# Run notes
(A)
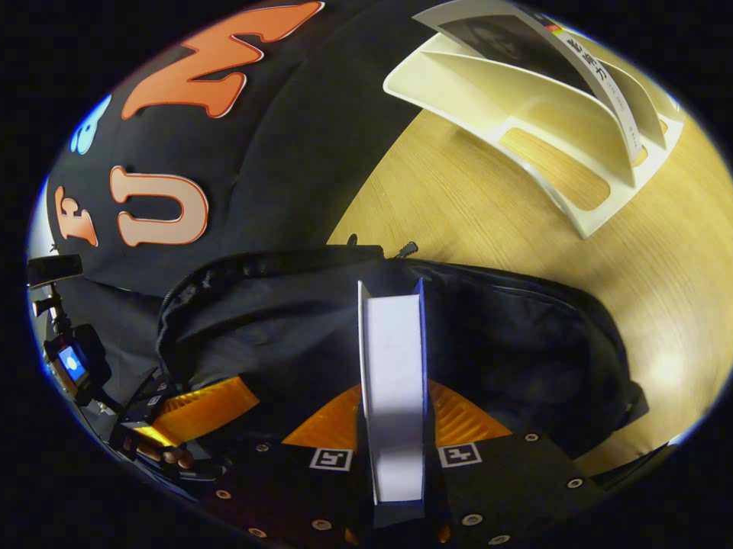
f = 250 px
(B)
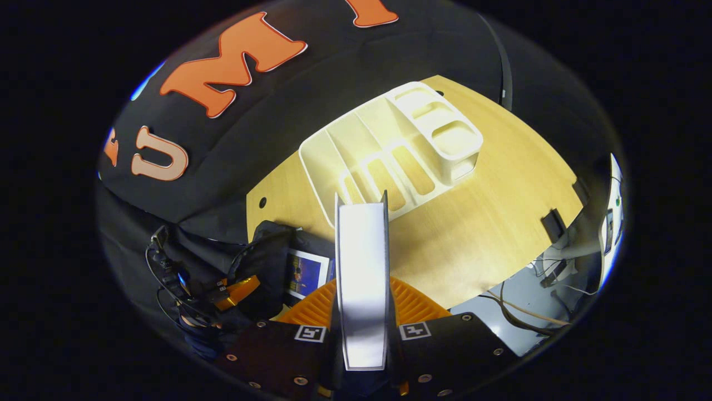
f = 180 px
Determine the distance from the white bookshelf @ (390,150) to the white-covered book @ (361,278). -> It comes to 17.3 inches.
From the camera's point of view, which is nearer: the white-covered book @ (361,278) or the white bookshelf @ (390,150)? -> It looks like the white-covered book is nearer.
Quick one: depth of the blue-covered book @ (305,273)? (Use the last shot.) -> The blue-covered book @ (305,273) sits about 17.7 inches away.
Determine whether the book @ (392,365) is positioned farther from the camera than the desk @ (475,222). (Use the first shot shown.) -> No
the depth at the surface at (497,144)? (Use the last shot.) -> Depth: 13.8 inches.
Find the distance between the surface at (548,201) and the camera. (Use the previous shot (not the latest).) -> Depth: 8.1 inches.
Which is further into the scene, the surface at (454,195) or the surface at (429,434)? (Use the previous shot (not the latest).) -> The surface at (454,195) lies farther out.
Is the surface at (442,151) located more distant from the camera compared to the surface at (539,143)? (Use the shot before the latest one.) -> Yes
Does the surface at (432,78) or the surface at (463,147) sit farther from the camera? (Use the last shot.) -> the surface at (432,78)
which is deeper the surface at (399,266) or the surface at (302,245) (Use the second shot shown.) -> The surface at (302,245), I'd say.
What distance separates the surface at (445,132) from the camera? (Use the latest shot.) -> Close to 11.1 inches.
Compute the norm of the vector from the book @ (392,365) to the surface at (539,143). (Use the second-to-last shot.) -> Estimated: 12.6 inches.
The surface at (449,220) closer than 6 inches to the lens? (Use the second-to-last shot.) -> No
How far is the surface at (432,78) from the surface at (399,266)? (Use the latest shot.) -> Roughly 30.8 inches in a straight line.
